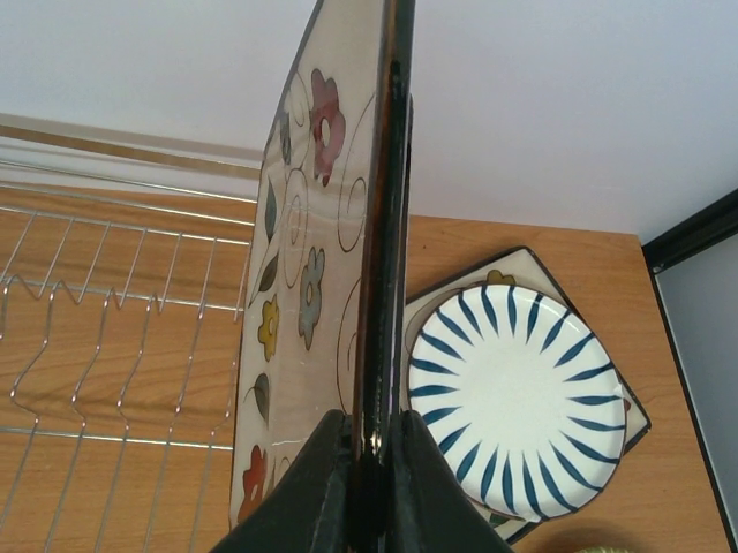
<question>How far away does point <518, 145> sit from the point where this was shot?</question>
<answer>I'd estimate 0.379 metres.</answer>
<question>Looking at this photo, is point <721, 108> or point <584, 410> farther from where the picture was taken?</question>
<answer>Point <584, 410> is more distant.</answer>
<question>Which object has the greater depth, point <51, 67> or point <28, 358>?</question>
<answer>Point <28, 358>, it's more distant.</answer>
